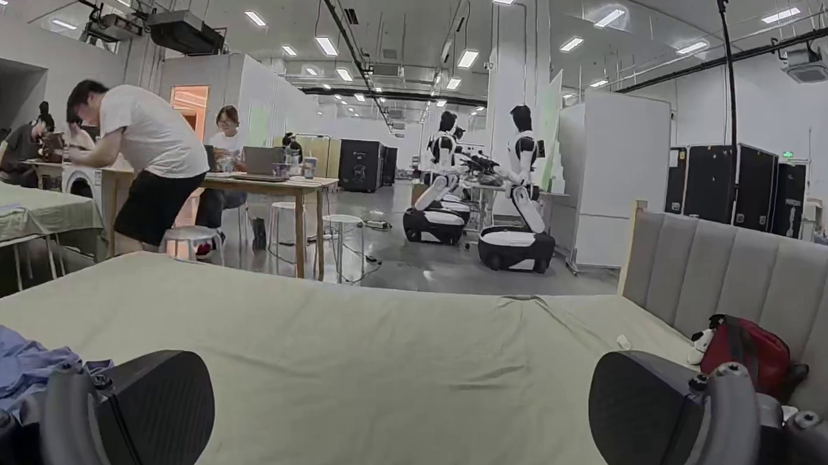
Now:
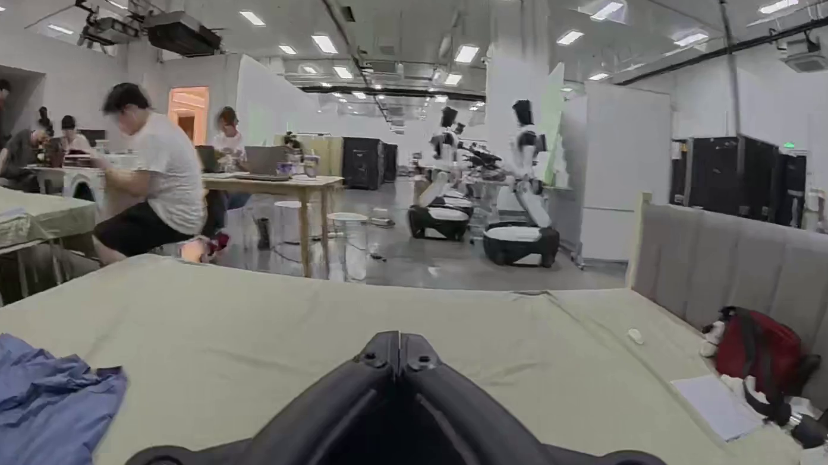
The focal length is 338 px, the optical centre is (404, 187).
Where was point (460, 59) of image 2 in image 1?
[462, 64]
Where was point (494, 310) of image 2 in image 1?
[485, 315]
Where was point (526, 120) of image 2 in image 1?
[524, 125]
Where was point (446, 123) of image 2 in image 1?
[444, 128]
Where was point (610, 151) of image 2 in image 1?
[607, 158]
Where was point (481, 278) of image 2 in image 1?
[475, 283]
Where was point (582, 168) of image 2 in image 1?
[579, 174]
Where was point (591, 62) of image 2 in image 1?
[592, 69]
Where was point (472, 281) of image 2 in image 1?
[465, 285]
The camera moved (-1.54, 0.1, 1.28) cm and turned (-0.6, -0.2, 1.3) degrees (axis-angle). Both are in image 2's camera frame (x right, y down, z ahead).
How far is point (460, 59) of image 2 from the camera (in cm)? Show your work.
Match in image 1: (462, 64)
Lens distortion: small
With the camera's turn undone = (462, 64) rotated by (0.6, 0.2, -1.3) degrees = (461, 59)
Disparity in x = 461 - 460 = 1 px, too small to triangulate
Depth ≈ 724.2 cm
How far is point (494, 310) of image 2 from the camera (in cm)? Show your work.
Match in image 1: (485, 315)
Lens distortion: too large to triangulate
Depth ≈ 96.2 cm
